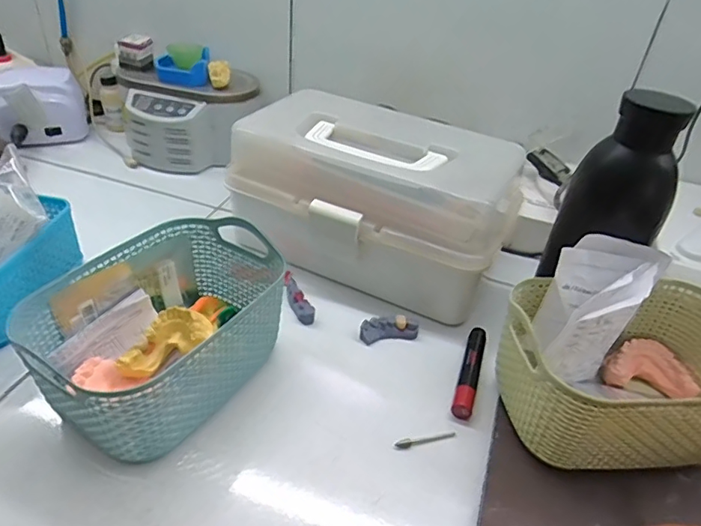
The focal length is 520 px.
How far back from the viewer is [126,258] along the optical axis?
0.389 m

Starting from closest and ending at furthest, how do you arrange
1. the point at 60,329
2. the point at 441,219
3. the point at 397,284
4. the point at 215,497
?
the point at 215,497 → the point at 60,329 → the point at 441,219 → the point at 397,284

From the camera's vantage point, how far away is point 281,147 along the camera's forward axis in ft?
1.509

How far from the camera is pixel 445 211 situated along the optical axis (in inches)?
16.47

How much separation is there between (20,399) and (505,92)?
0.622 meters

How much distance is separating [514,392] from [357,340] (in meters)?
0.135

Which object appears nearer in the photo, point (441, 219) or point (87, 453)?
point (87, 453)

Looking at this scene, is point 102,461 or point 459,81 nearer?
point 102,461

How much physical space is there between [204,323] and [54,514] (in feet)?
0.471

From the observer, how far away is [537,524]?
0.322 metres

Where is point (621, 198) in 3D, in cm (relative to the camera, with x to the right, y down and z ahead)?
(19.9, -4.7, 38.2)

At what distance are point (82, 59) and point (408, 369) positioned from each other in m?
0.659

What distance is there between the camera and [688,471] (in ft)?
1.166

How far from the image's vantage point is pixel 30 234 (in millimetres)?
406

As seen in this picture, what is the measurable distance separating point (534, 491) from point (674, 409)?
0.100 m

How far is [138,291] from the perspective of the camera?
0.399m

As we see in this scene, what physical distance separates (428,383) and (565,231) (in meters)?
0.160

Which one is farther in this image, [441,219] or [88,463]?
[441,219]

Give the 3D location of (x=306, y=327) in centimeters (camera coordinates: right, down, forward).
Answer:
(-3.8, 5.5, 44.6)

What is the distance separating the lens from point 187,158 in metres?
0.629

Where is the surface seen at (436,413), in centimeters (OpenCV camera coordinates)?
(6.4, 11.2, 38.8)

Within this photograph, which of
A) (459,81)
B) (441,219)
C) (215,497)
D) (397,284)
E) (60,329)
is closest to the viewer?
(215,497)

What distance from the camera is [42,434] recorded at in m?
0.344
